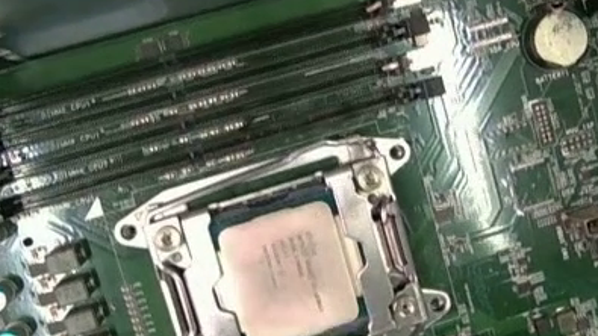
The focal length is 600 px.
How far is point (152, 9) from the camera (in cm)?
18.0
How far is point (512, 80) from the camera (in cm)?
21.3
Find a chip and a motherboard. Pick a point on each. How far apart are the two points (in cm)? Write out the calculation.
Chip: at (286, 285), depth: about 19.8 cm
Motherboard: at (99, 239), depth: about 19.8 cm
Offset in the image plane: about 6.4 cm
Depth offset = 19.8 - 19.8 = 0.0 cm
Straight-line distance = sqrt(offset in the image plane^2 + depth offset^2) = sqrt(6.4^2 + 0.0^2) = 6.4 cm
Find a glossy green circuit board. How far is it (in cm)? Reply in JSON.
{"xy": [526, 144], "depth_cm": 21.5}
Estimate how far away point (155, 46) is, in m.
0.199
